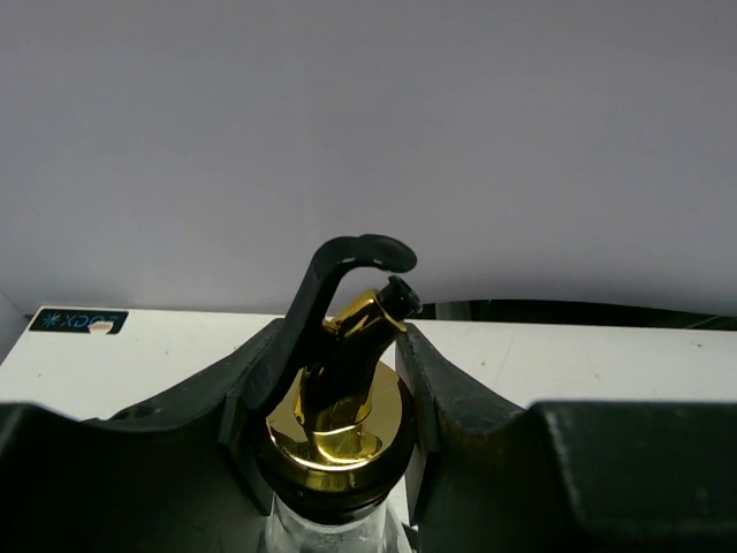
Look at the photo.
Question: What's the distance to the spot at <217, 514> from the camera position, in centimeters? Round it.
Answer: 7 centimeters

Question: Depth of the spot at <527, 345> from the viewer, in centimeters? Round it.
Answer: 50 centimeters

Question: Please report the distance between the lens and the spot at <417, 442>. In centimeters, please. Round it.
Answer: 10 centimeters

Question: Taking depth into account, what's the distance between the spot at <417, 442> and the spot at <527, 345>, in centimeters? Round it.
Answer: 44 centimeters

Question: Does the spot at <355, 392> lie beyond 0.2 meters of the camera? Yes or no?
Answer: no

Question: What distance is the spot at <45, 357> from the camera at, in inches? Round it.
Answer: 20 inches

